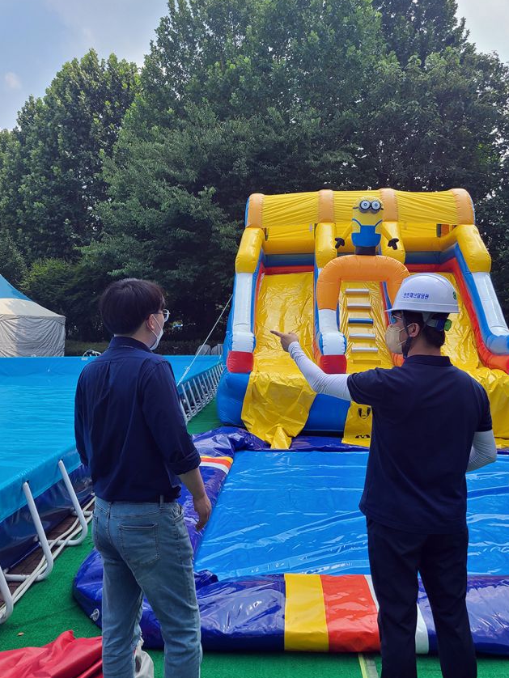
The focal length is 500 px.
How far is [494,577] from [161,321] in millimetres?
1987

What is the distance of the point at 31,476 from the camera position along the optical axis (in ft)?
9.35

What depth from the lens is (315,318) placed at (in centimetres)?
637

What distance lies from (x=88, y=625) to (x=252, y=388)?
11.4 feet

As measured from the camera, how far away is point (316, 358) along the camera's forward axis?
598 cm

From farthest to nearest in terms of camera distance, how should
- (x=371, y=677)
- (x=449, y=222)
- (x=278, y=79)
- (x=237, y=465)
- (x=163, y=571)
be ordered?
(x=278, y=79)
(x=449, y=222)
(x=237, y=465)
(x=371, y=677)
(x=163, y=571)

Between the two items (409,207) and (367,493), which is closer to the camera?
(367,493)

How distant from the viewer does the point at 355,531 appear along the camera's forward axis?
10.4 ft

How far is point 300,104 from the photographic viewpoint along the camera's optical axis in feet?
47.2

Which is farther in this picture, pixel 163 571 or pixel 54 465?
pixel 54 465

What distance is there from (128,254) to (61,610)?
12626 millimetres

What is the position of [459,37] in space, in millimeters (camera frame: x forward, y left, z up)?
(20161, -8340, 12274)

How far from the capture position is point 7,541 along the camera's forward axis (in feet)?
9.29

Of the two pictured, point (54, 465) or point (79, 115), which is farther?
point (79, 115)

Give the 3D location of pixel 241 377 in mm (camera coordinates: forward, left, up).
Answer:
(5631, 145, -435)

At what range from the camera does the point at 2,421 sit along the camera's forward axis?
15.7 ft

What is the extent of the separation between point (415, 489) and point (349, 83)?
1517cm

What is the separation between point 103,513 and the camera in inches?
56.7

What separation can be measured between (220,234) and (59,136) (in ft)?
38.9

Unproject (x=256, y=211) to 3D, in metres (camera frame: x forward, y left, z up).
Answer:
(7.19, -0.04, 1.84)

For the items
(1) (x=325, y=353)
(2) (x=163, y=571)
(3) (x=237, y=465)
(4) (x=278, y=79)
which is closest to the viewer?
(2) (x=163, y=571)

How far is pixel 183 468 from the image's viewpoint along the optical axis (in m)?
1.40

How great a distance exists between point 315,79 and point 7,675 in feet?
51.2
